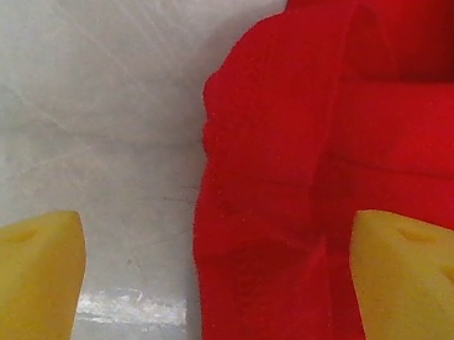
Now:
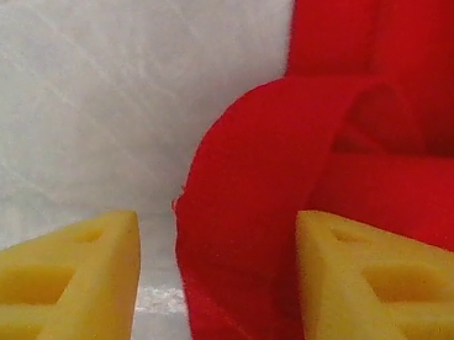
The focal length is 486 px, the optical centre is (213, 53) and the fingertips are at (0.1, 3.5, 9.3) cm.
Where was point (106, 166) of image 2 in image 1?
[120, 99]
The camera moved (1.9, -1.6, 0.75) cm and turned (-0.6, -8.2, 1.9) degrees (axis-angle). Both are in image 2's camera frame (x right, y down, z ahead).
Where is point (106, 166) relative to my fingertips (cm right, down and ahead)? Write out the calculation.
Same point in image 1: (120, 99)
Lens distortion: small
Corrected for the turn = (120, 99) rotated by (0.6, 8.2, -1.9) degrees = (192, 95)
Shift in x = 192 - 106 = 86 px
Pixels from centre = 192 - 213 = -21 px
Depth = (focal length * move right - pixels from centre * move ahead) / shift = (486 * 1.9 - (-21) * 0.75) / 86 = (923.4 - (-15.75)) / 86 = 939.15 / 86 = 10.9 cm
Right of the camera = (x - centre x) * depth / focal length = (106 - 213) * 10.9 / 486 = -2.4 cm
Down from the camera = (y - centre y) * depth / focal length = (166 - 53) * 10.9 / 486 = 2.5 cm
From the fingertips = (right, down, depth) - fingertips = (-2.4, 2.5, 10.9) - (0.1, 3.5, 9.3) = (-2.5, -1.0, 1.6) cm
Between the fingers? no
